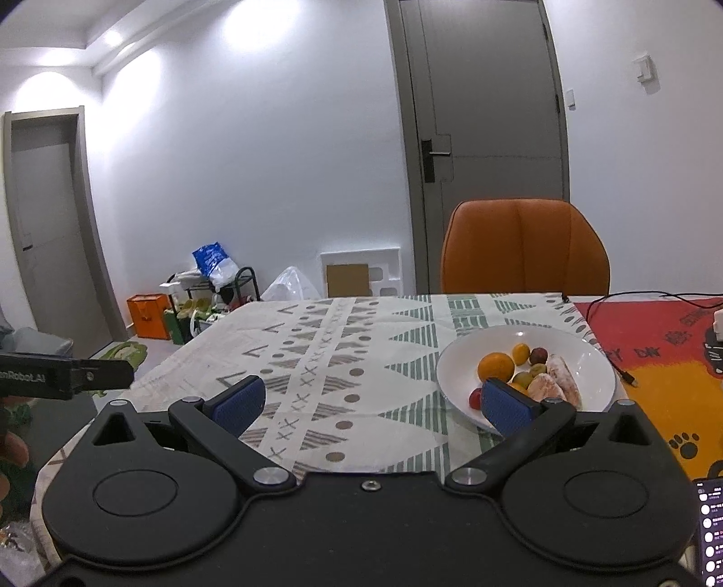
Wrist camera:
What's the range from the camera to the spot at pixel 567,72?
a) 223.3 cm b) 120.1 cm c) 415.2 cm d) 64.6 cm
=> b
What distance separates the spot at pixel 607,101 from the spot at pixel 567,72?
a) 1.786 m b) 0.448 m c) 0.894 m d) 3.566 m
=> b
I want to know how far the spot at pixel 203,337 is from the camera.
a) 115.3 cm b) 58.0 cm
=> b
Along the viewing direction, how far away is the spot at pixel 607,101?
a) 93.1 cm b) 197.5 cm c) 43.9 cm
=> a
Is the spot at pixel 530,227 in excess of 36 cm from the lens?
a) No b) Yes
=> b
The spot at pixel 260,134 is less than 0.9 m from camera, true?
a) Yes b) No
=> b
